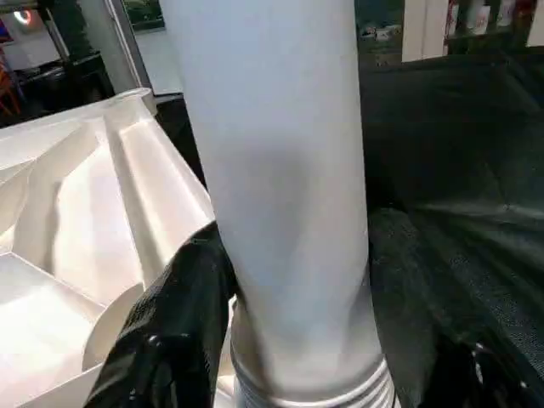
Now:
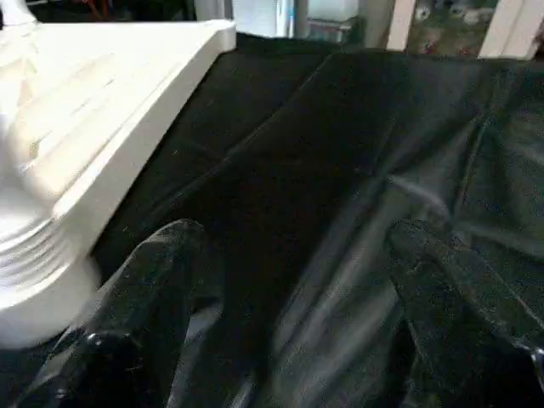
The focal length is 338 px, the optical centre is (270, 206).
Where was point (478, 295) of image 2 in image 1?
on the gripper
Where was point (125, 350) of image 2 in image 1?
on the gripper
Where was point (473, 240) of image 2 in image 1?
out of view
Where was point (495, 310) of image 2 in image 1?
on the gripper
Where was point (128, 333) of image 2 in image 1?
on the gripper
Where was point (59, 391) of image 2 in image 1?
on the gripper
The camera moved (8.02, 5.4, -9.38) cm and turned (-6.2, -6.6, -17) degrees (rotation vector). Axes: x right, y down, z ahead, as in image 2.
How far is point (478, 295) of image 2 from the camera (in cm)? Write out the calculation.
In image 1: it moves with the camera, so can't triangulate
Estimated depth ≈ 6.7 cm
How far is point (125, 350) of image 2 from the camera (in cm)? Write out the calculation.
In image 1: it moves with the camera, so can't triangulate
Estimated depth ≈ 5.4 cm
